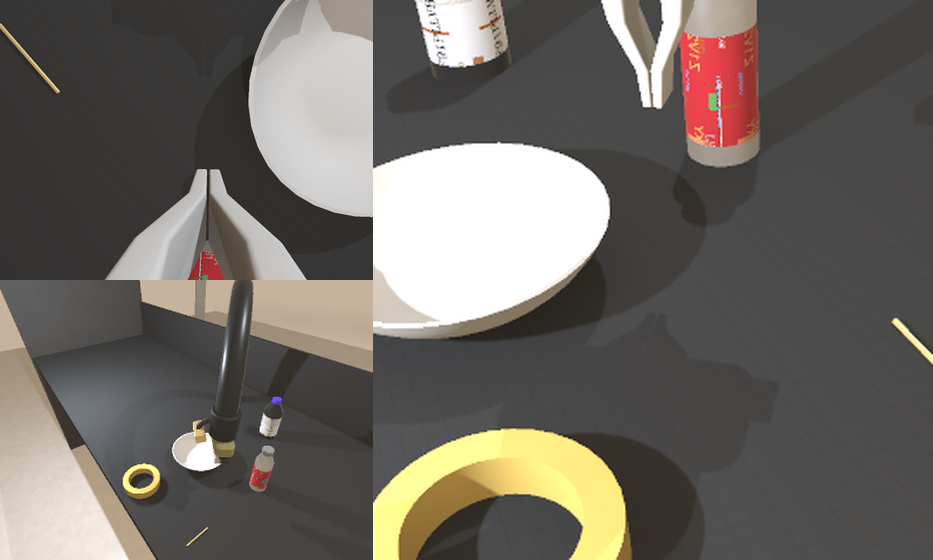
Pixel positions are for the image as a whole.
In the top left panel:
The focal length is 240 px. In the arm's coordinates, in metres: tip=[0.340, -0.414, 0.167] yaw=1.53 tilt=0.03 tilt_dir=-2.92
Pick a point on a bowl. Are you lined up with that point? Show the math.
Bowl: pixel (333, 95)
Where the gripper would land: (209, 135)
Gap right in the picture ≈ 0.100 m
Gap up in the picture ≈ 0.036 m
Picture right, in the arm's axes = (cos(yaw), sin(yaw)) = (cos(1.53), sin(1.53)) = (0.041, 0.999)
Picture up, in the arm's axes = (-sin(yaw), cos(yaw)) = (-0.999, 0.041)
Move = gap right × picture right + gap up × picture up = 0.100 × (0.041, 0.999) + 0.036 × (-0.999, 0.041) = (-0.032, 0.101) m
Target = tip + move = (0.340, -0.414) + (-0.032, 0.101) = (0.308, -0.313) m
Distance to move = √((-0.032)² + 0.101²) = 0.106 m
Lined up (within 0.02 m)? 0.106 ≥ 0.02, so no
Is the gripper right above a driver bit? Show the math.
Driver bit: pixel (29, 58)
Where the gripper would land: (209, 135)
Gap right in the picture ≈ -0.151 m
Gap up in the picture ≈ 0.063 m
Picture right, in the arm's axes = (cos(yaw), sin(yaw)) = (cos(1.53), sin(1.53)) = (0.041, 0.999)
Picture up, in the arm's axes = (-sin(yaw), cos(yaw)) = (-0.999, 0.041)
Move = gap right × picture right + gap up × picture up = -0.151 × (0.041, 0.999) + 0.063 × (-0.999, 0.041) = (-0.069, -0.148) m
Target = tip + move = (0.340, -0.414) + (-0.069, -0.148) = (0.271, -0.562) m
Distance to move = √((-0.069)² + (-0.148)²) = 0.163 m
Lined up (within 0.02 m)? 0.163 ≥ 0.02, so no
